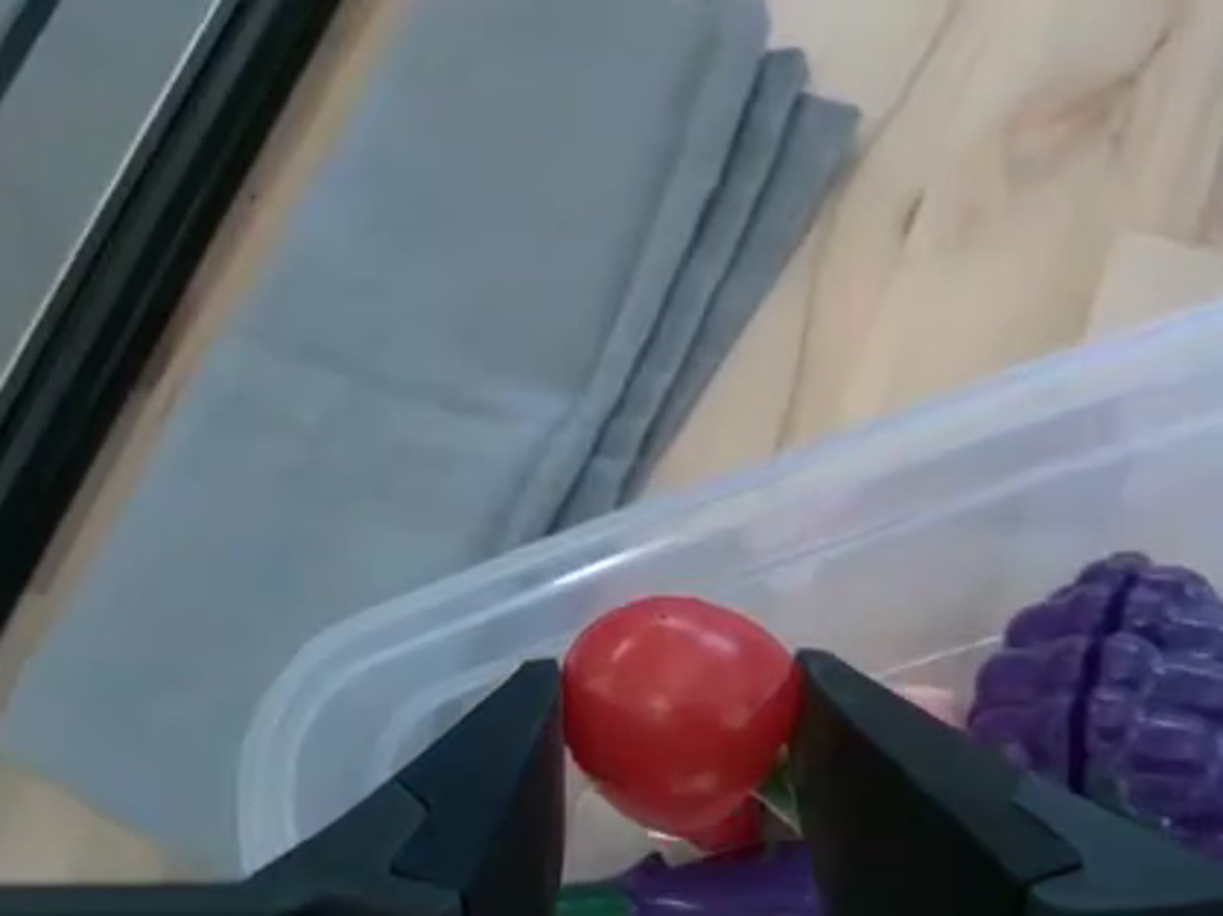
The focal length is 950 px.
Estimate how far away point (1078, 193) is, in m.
0.218
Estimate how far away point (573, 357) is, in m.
0.222
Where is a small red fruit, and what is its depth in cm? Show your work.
Pixel: (672, 710)
Edge pixels: (683, 596), (683, 841)
Size in the image = 841 − 596 = 245 px
Real size ≈ 2.9 cm
Distance = focal length × real size / size in the image = 950 × 2.9 / 245 = 11.2 cm
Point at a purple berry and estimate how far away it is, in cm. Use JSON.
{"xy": [1148, 678], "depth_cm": 14.5}
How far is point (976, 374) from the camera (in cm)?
21.2
